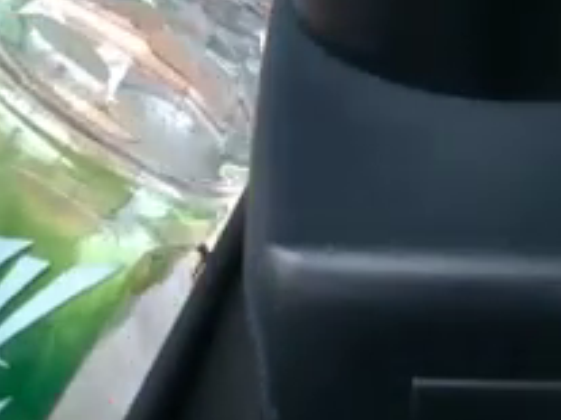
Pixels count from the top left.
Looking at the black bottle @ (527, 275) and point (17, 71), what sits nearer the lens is the black bottle @ (527, 275).
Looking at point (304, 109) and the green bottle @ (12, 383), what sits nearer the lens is point (304, 109).
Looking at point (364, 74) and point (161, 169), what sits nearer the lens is point (364, 74).
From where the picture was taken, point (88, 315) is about 20.1 cm away.
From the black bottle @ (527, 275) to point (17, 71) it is 15.5 cm.
